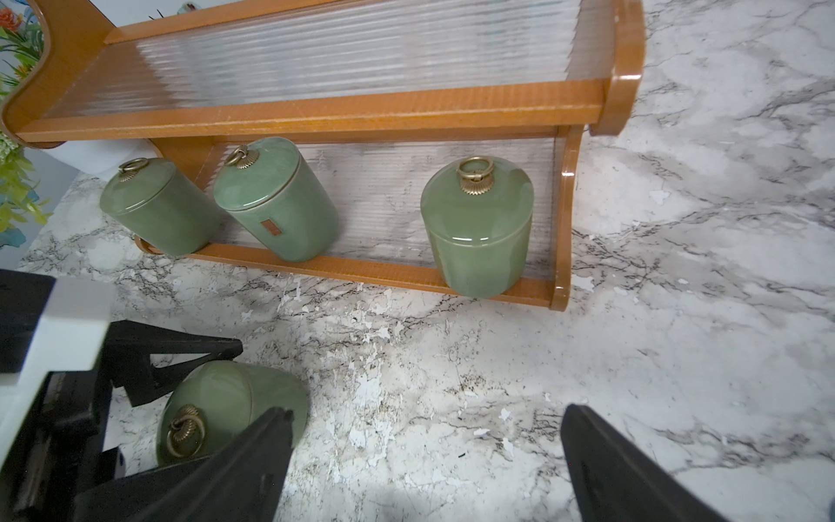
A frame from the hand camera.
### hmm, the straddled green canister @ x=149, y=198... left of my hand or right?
Left.

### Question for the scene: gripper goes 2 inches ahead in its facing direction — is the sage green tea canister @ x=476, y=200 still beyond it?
Yes.

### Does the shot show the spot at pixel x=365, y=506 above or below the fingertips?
Below.

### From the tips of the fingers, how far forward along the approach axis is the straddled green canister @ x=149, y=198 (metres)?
Approx. 0.209 metres.

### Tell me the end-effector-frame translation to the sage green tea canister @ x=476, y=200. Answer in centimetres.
3.0 centimetres right, then 3.7 centimetres up, then 11.9 centimetres forward.

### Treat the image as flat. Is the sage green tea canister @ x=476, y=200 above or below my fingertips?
Above.

